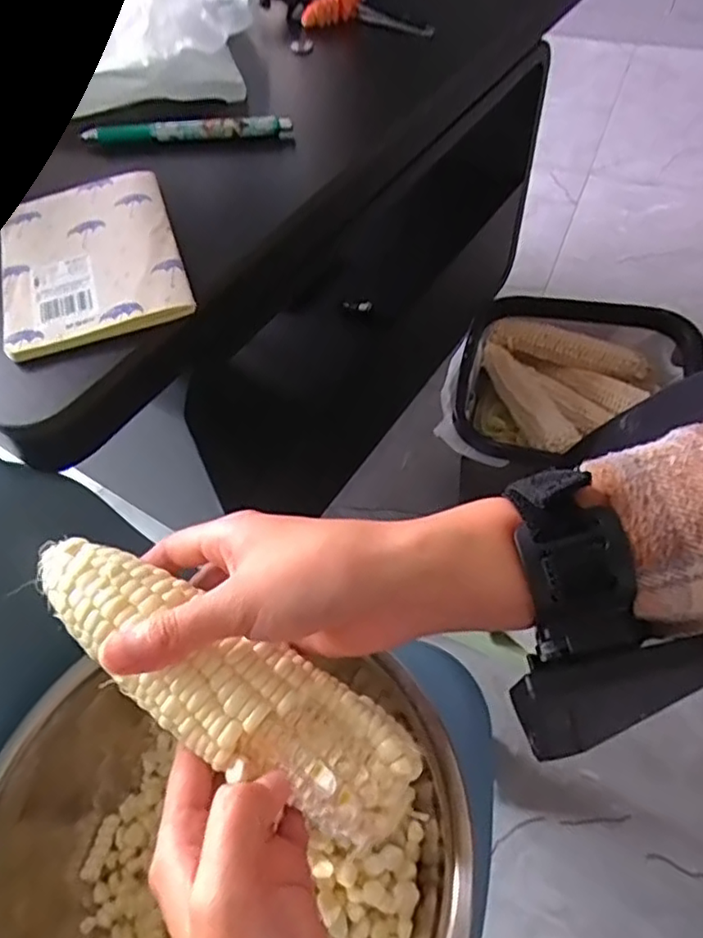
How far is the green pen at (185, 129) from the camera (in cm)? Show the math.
Opposite edges: (81, 135), (292, 127)
Physical size across the line of sight ≈ 14.8 cm
Apparent size = √((292 − 81)² + (135 − 127)²) = 211 px
Focal length ≈ 640 px
Distance = focal length × physical size ÷ apparent size = 640 × 14.8 ÷ 211 = 44.9 cm
